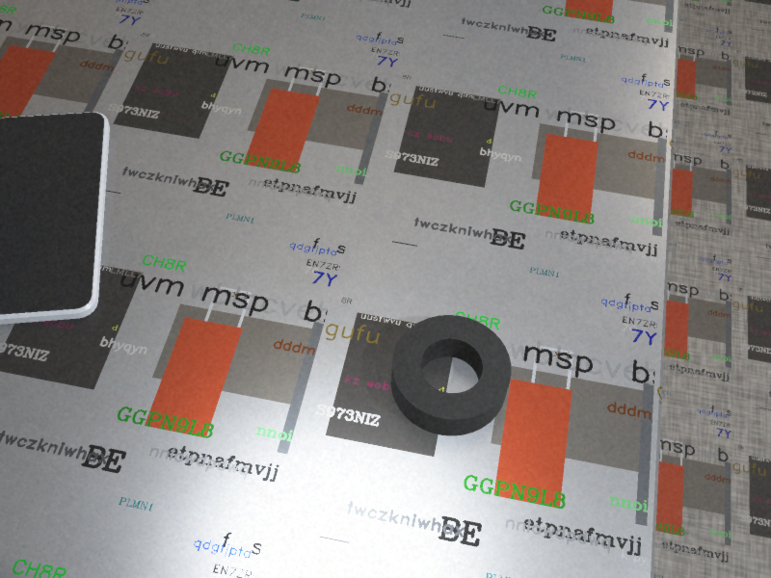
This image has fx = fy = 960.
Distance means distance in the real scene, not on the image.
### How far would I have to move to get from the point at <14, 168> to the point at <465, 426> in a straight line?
31.1 cm

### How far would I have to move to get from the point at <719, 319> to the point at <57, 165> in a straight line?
116.7 cm

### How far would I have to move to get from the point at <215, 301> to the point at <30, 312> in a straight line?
9.8 cm

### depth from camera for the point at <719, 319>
149.1 cm

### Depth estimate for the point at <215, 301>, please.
53.6 cm

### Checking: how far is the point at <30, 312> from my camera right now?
51.9 cm

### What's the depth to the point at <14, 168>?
57.5 cm

